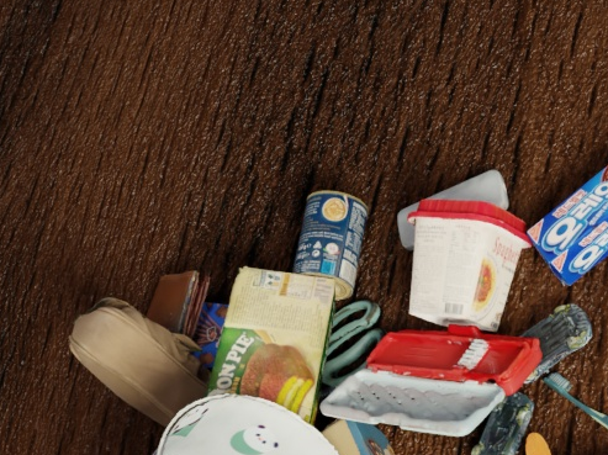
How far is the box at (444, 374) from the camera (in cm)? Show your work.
Endpoints: (321, 410), (539, 342)
True size ≈ 23.5 cm
Apparent size = √((539 - 321)² + (410 - 342)²) = 228 px
Focal length ≈ 1130 px
Distance from the camera = focal length · true size / apparent size = 1130 · 23.5 / 228 = 116.5 cm
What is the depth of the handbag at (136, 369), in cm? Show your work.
Endpoints: (75, 319), (203, 396)
True size ≈ 17.4 cm
Apparent size = √((203 - 75)² + (396 - 319)²) = 149 px
Distance from the camera = focal length · true size / apparent size = 1130 · 17.4 / 149 = 132.0 cm
